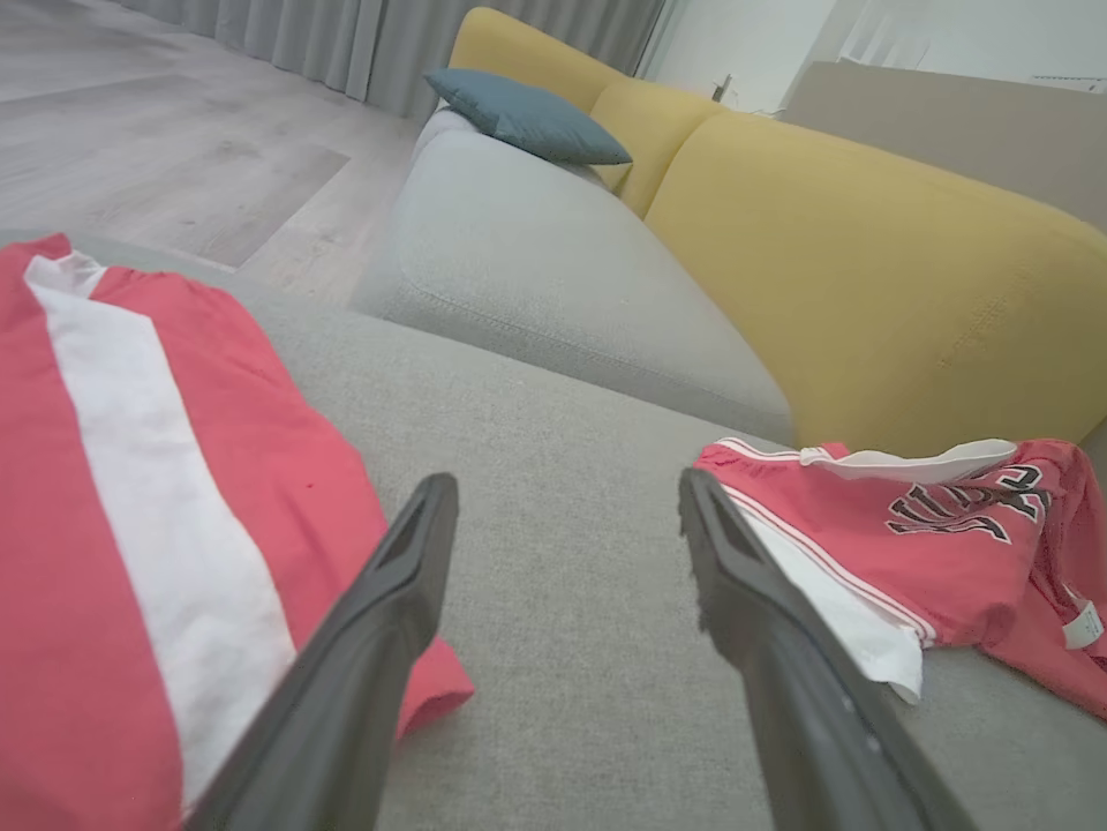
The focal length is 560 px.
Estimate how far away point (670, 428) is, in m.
0.432
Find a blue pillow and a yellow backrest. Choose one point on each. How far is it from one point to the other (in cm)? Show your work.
Blue pillow: pixel (514, 111), depth ≈ 149.8 cm
Yellow backrest: pixel (940, 309), depth ≈ 64.3 cm
Difference across the image ≈ 92.7 cm
Depth difference = 149.8 − 64.3 = 85.5 cm
Total distance = √(difference across the image² + depth difference²) = √(92.7² + 85.5²) = 126.1 cm
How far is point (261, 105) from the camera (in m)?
2.196
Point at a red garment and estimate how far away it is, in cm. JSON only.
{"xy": [956, 538], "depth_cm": 34.8}
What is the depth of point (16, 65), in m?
1.526
